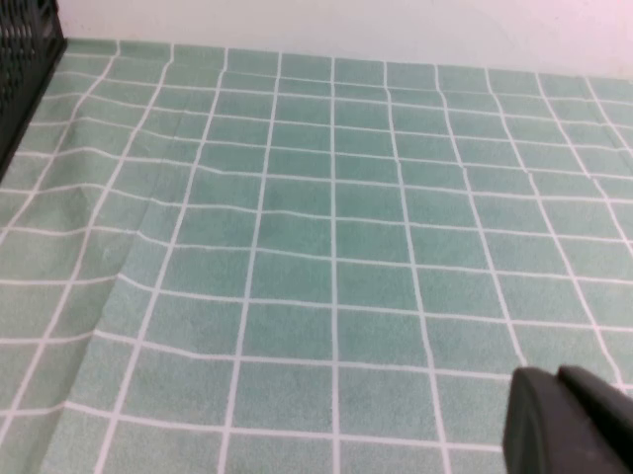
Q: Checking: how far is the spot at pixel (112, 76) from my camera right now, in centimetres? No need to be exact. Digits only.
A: 46
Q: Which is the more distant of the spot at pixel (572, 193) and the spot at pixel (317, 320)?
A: spot at pixel (572, 193)
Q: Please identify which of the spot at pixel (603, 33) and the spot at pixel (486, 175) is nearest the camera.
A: spot at pixel (486, 175)
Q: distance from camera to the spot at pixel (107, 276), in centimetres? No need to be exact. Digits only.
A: 31
